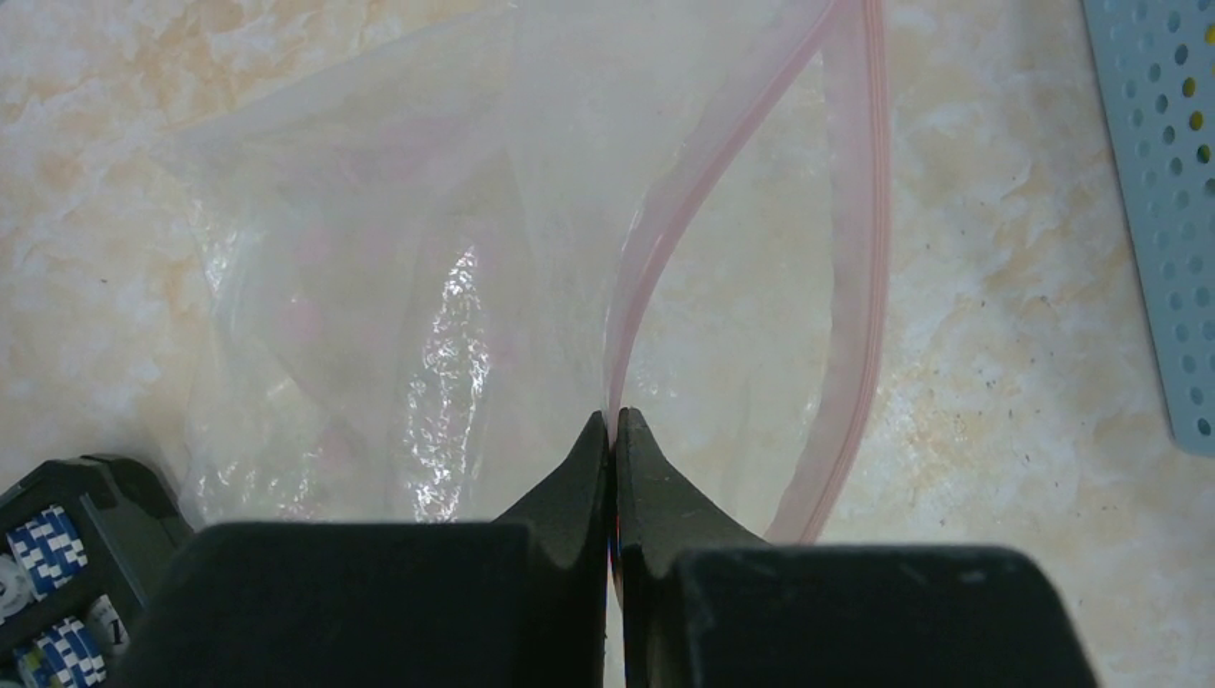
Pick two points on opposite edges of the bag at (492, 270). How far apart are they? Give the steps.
Physical size ≈ 38.5 cm
Edge pixels: (205, 270), (886, 270)
Size in pixels = 886 - 205 = 681 px
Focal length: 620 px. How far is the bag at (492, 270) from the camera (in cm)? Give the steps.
Depth = focal length * physical size / size in pixels = 620 * 38.5 / 681 = 35.1 cm
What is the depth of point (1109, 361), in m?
0.311
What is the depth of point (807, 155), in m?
0.332
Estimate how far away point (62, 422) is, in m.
0.363
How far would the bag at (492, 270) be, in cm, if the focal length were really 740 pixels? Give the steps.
Depth = focal length * physical size / size in pixels = 740 * 38.5 / 681 = 41.8 cm
